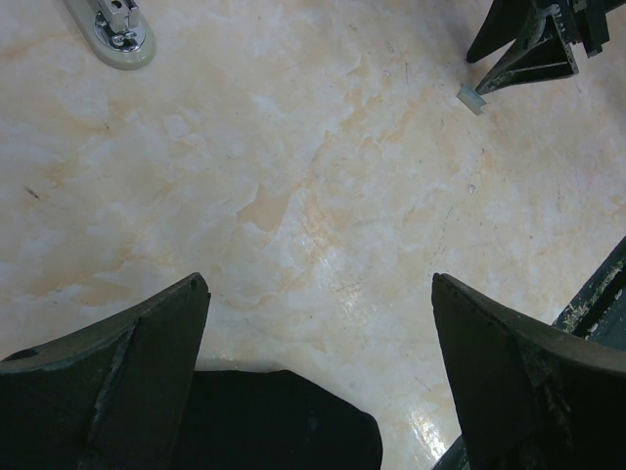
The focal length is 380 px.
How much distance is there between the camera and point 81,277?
0.216 m

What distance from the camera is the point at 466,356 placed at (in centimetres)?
11.3

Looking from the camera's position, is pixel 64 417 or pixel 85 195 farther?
pixel 85 195

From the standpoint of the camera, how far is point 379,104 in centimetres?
32.0

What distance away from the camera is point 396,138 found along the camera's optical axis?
1.062ft

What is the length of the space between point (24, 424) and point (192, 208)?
0.195 meters

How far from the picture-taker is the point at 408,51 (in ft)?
1.119

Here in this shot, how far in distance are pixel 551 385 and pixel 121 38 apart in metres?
0.271

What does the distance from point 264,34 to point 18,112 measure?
6.57 inches

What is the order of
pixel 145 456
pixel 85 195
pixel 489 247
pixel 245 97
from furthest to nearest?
pixel 489 247 → pixel 245 97 → pixel 85 195 → pixel 145 456

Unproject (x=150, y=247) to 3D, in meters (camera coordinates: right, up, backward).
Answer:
(-0.103, -0.007, -0.233)

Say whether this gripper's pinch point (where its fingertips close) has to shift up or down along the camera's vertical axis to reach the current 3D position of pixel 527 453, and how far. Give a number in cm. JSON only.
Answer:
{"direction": "down", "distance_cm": 2.7}

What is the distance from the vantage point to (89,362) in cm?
7.4

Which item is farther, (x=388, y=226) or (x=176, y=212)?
(x=388, y=226)

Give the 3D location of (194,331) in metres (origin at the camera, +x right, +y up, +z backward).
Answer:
(-0.043, -0.033, -0.133)

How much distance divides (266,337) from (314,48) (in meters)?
0.222

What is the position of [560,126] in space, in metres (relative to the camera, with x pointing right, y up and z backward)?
(0.274, 0.123, -0.427)

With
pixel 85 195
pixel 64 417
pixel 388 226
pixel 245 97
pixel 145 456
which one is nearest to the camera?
pixel 64 417

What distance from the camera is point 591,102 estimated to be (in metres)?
0.458

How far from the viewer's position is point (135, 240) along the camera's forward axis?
0.754 feet

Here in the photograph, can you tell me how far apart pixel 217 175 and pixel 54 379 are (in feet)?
0.664

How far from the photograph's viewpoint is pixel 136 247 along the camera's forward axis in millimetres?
229

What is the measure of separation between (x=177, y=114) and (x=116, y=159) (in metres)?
0.048

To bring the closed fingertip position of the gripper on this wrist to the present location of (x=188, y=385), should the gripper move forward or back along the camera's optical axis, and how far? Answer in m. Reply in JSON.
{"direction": "back", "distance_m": 0.021}

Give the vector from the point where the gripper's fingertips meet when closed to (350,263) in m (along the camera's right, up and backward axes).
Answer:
(0.024, -0.002, -0.142)

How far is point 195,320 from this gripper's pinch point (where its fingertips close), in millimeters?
48
